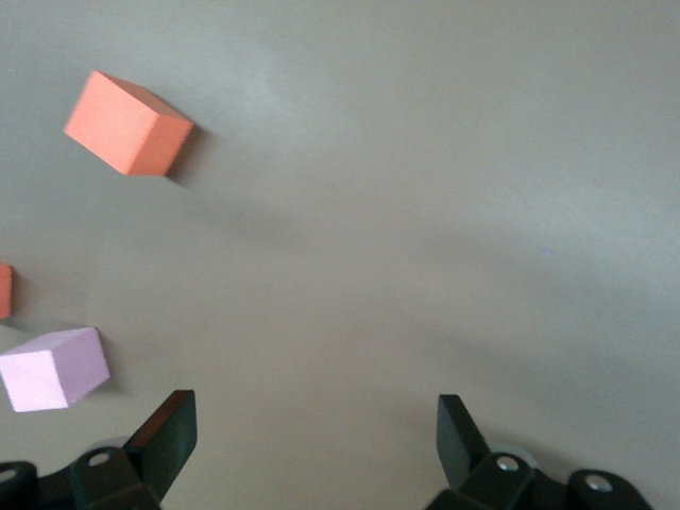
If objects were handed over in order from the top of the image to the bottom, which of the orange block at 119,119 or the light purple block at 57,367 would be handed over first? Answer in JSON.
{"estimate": "the orange block"}

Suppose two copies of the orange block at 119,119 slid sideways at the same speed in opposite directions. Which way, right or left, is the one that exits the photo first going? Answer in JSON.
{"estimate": "left"}

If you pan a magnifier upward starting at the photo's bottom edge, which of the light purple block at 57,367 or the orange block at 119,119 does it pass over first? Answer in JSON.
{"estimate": "the light purple block"}

